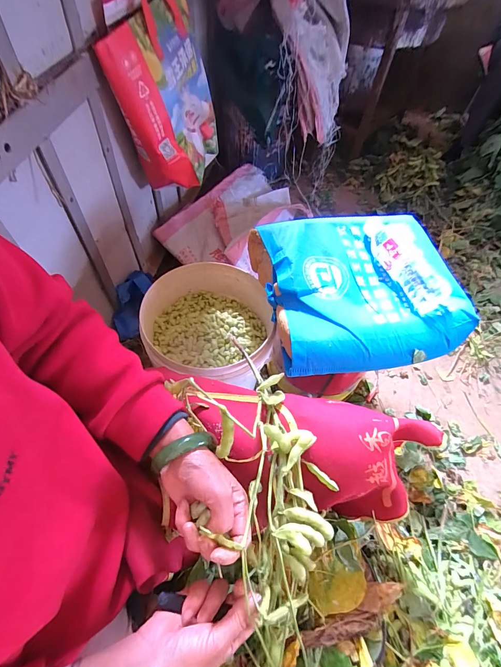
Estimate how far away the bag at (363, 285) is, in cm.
60.6
